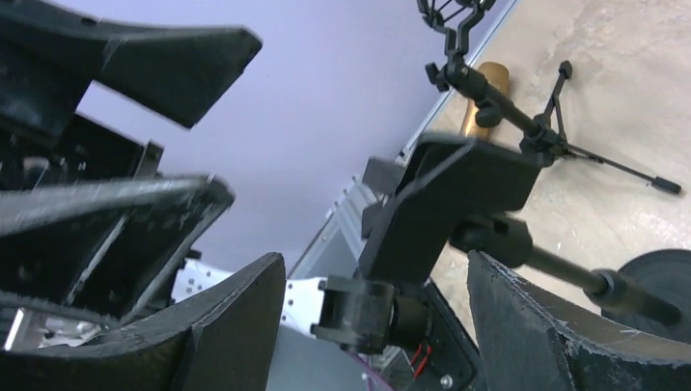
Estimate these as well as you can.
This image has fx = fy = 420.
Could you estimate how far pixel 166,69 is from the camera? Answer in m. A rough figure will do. 0.21 meters
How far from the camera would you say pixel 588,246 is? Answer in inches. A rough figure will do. 15 inches
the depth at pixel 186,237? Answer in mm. 156 millimeters
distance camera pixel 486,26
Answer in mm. 596 millimeters
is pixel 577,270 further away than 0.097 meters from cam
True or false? true
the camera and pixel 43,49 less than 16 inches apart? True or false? true
